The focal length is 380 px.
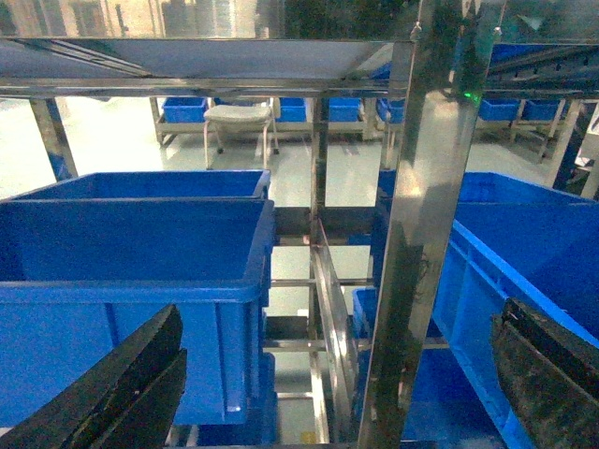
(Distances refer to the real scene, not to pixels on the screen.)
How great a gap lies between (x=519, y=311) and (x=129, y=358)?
9.0 cm

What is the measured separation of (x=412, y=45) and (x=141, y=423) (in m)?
0.18

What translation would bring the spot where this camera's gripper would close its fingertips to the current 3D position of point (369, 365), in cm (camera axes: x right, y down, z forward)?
(3.9, 7.6, 18.2)

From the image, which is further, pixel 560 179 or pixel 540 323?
pixel 560 179

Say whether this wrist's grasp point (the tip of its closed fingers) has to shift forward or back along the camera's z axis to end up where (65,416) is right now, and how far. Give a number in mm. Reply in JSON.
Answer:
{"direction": "back", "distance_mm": 37}

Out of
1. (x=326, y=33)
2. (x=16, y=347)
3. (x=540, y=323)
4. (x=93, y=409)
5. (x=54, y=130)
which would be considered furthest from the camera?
(x=54, y=130)

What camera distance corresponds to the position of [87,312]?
34.4 cm

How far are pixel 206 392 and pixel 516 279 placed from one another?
330mm

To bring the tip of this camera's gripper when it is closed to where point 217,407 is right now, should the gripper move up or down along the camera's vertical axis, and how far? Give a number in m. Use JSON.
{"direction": "down", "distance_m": 0.157}

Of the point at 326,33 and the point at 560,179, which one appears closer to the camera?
the point at 326,33

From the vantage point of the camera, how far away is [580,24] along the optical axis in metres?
0.17

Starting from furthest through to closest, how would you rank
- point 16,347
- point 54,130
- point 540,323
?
point 54,130
point 16,347
point 540,323

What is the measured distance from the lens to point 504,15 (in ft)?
0.55

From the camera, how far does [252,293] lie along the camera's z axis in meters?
0.34

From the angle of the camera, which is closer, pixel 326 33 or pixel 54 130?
pixel 326 33

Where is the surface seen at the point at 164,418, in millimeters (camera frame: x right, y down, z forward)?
(-33, 44, 89)

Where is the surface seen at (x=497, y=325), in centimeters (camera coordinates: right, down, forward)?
(5.2, 2.5, 10.0)

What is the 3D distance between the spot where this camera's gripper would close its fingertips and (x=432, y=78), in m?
0.13

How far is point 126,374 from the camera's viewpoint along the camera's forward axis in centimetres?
7.3

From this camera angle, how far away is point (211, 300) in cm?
33.0

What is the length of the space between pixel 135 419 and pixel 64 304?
321 millimetres

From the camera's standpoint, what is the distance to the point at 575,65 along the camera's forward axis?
35.0 cm

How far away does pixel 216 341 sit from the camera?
36.1cm

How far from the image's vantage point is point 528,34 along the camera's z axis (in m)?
0.17

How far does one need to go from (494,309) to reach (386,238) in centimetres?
25.1

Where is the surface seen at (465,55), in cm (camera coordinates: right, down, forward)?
(7.4, -8.2, 17.1)

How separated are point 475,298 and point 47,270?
27.42 inches
